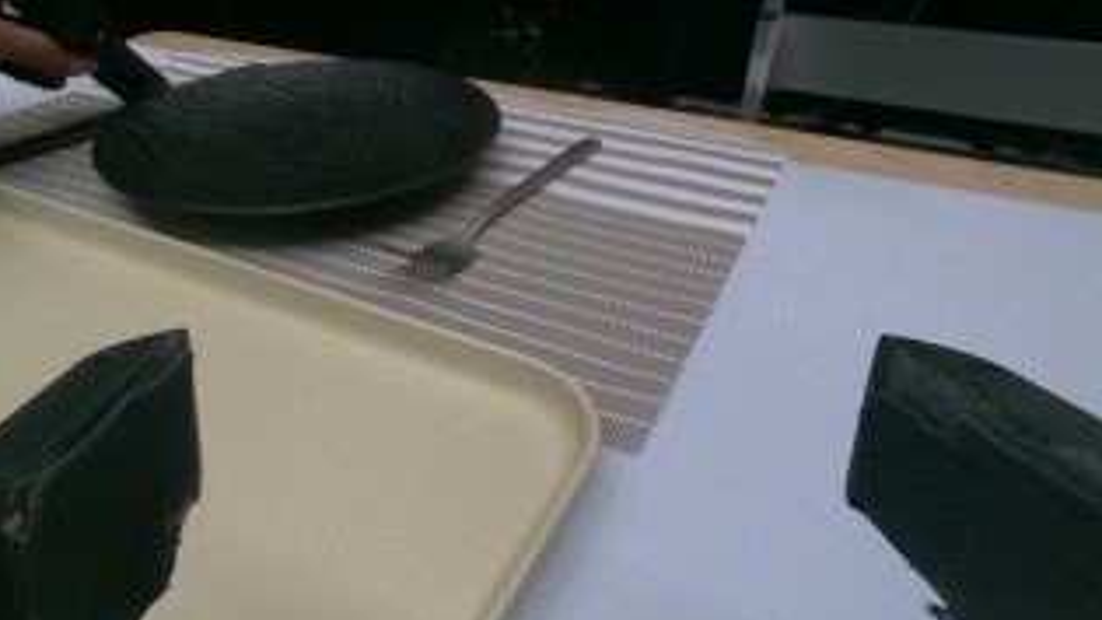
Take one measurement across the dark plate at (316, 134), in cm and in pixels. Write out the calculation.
Actual size ≈ 20.1 cm
Edge pixels: (95, 158), (499, 117)
Size in the image = √((499 − 95)² + (158 − 117)²) = 406 px
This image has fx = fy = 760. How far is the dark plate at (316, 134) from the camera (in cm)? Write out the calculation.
Depth = focal length × actual size ÷ size in the image = 760 × 20.1 ÷ 406 = 37.6 cm
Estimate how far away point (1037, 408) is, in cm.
7.0
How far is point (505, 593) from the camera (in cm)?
17.3
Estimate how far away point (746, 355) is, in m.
0.266
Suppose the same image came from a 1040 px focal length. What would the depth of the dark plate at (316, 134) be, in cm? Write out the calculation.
Depth = focal length × actual size ÷ size in the image = 1040 × 20.1 ÷ 406 = 51.5 cm
